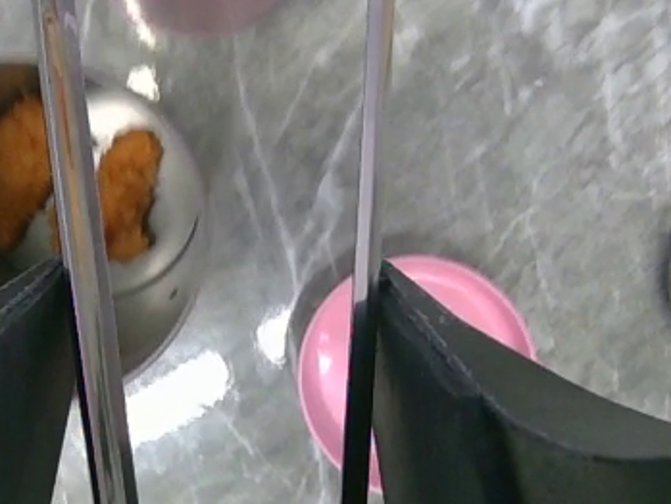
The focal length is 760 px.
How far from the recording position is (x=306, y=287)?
0.381 m

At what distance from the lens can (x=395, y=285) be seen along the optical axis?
0.419 feet

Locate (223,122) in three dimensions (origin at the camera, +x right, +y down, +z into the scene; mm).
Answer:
(-54, -63, 360)

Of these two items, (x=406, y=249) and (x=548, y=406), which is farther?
(x=406, y=249)

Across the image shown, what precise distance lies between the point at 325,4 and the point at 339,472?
0.236 meters

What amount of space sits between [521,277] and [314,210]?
11.4cm

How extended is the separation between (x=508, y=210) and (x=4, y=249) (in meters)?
0.247

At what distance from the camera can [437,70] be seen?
0.376m

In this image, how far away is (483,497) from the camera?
0.076 metres

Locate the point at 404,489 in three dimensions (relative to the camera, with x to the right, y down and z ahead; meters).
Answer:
(0.010, 0.034, 0.113)

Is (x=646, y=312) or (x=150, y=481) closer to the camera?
(x=150, y=481)

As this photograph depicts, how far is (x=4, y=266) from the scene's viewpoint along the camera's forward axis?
0.335 meters

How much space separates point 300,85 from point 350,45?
0.104ft

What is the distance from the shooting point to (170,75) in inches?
13.85

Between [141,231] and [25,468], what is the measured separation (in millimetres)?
223

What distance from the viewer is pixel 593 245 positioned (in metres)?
0.406

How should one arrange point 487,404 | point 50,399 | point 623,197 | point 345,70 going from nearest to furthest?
point 487,404
point 50,399
point 345,70
point 623,197

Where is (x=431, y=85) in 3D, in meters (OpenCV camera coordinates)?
(0.047, -0.083, 0.376)

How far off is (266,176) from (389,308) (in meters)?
0.253

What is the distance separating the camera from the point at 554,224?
0.400 m

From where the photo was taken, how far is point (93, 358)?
12.4 centimetres

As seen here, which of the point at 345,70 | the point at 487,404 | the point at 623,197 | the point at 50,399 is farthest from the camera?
the point at 623,197

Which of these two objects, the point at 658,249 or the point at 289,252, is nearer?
the point at 289,252
